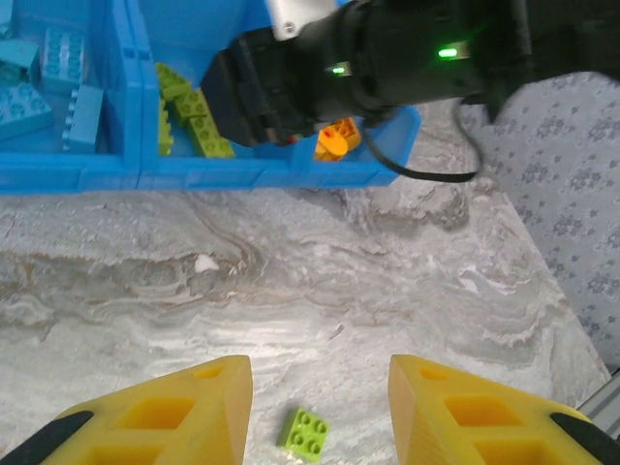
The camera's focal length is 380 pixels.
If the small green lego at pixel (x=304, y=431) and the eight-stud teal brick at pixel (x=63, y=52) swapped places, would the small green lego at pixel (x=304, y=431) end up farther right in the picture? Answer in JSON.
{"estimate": "no"}

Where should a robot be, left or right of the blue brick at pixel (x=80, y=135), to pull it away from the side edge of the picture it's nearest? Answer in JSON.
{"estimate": "right"}

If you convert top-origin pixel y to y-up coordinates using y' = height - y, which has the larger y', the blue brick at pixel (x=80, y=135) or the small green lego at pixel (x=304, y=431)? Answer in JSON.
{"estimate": "the blue brick"}

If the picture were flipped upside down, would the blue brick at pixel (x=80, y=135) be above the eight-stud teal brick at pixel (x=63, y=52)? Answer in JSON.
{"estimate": "yes"}

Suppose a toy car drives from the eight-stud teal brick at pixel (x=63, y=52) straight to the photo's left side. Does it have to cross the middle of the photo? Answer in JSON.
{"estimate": "no"}

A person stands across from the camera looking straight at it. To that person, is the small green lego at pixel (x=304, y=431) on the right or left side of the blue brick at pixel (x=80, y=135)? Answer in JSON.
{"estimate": "left"}

